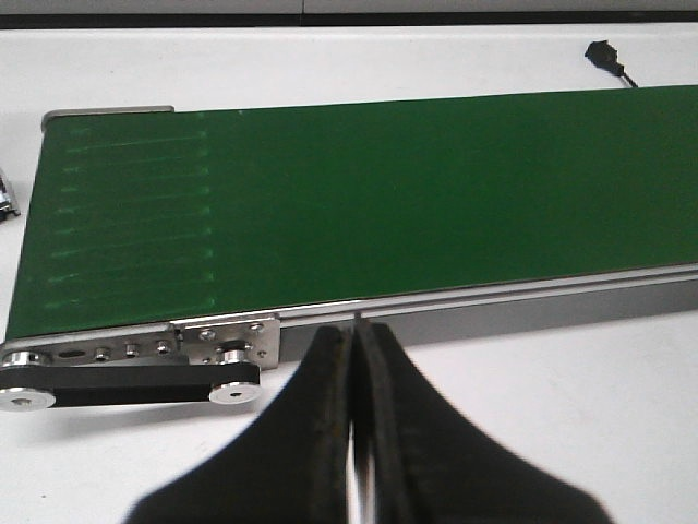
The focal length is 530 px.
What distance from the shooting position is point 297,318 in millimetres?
288

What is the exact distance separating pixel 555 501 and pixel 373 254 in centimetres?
24.3

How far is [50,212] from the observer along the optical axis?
29.8 cm

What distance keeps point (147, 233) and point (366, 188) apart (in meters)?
0.130

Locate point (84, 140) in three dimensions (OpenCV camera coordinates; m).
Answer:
(-0.162, -0.060, 0.329)

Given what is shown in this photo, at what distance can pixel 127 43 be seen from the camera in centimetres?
48.6

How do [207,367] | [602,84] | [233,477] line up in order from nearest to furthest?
[233,477], [207,367], [602,84]

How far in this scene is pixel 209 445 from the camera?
30.3cm

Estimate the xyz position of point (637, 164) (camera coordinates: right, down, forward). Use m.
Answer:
(0.193, -0.049, 0.362)

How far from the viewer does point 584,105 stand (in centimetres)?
39.3

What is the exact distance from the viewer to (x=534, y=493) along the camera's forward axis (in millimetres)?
61

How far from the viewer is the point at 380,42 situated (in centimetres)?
52.4

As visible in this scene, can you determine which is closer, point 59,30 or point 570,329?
point 570,329

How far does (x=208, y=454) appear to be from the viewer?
0.985 feet

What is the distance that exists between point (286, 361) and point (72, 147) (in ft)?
0.601

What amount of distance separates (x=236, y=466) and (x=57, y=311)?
0.237 metres

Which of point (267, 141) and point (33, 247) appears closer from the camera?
point (33, 247)

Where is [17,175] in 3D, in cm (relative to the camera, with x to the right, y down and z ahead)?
(-24.2, -4.6, 39.4)

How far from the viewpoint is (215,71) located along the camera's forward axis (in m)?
0.477

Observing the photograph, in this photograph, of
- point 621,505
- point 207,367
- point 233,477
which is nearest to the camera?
point 233,477

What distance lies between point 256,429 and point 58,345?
0.725 feet

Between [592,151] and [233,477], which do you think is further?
[592,151]

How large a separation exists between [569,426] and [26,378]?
0.297 m
